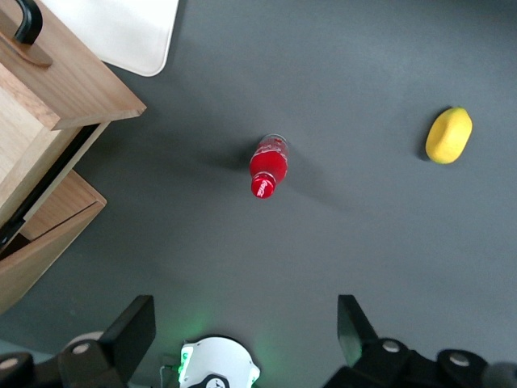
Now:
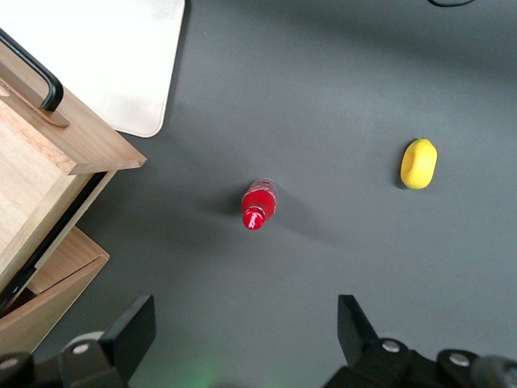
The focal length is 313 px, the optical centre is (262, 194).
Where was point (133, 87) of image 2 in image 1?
[133, 14]
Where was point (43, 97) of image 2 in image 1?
[17, 23]
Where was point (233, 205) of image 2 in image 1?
[240, 160]
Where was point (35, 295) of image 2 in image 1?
[28, 241]
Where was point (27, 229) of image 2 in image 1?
[9, 184]
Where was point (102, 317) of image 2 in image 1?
[100, 259]
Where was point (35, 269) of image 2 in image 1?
[23, 221]
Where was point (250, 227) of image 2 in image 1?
[258, 195]
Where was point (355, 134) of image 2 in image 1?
[382, 94]
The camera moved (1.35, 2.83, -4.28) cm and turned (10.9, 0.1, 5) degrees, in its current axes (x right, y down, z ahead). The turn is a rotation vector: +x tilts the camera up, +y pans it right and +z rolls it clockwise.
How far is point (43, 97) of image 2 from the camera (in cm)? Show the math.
In image 1: (17, 23)
Lens distortion: small
Without the rotation = (17, 23) rotated by (-10.9, -0.1, -5) degrees = (24, 113)
Parallax in x = 24 - 43 = -19 px
Pixels from centre = 24 - 262 = -238 px
Depth = (focal length × move right - pixels from centre × move ahead) / parallax = (313 × 1.35 - (-238) × (-4.28)) / (-19) = (422.55 - 1018.64) / (-19) = -596.09 / (-19) = 31.4 cm
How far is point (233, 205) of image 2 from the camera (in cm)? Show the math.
In image 1: (240, 160)
Lens distortion: small
Without the rotation = (240, 160) rotated by (-10.9, -0.1, -5) degrees = (239, 222)
Parallax in y = 222 - 205 = 17 px
Pixels from centre = 222 - 194 = 28 px
Depth = (focal length × move down - pixels from centre × move ahead) / parallax = (313 × 2.83 - 28 × (-4.28)) / 17 = (885.79 - (-119.84)) / 17 = 1005.63 / 17 = 59.2 cm
